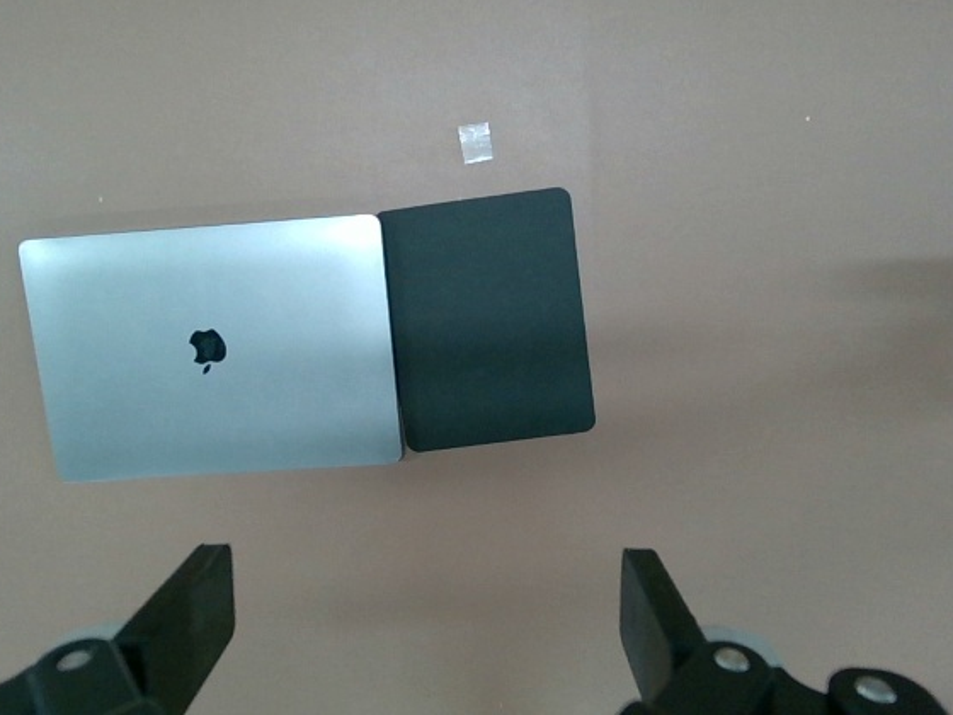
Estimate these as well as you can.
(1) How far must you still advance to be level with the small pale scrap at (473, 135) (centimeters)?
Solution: 38.0 centimeters from the fingertips.
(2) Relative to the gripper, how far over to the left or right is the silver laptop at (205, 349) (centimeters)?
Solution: Roughly 20.9 centimeters to the left.
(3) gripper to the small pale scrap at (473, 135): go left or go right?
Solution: Pretty sure it's right.
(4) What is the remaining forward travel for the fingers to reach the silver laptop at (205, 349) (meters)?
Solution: Approx. 0.379 meters.
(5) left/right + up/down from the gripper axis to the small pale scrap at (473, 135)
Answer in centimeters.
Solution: It's 1.3 centimeters to the right and 17.2 centimeters up in the gripper's frame.
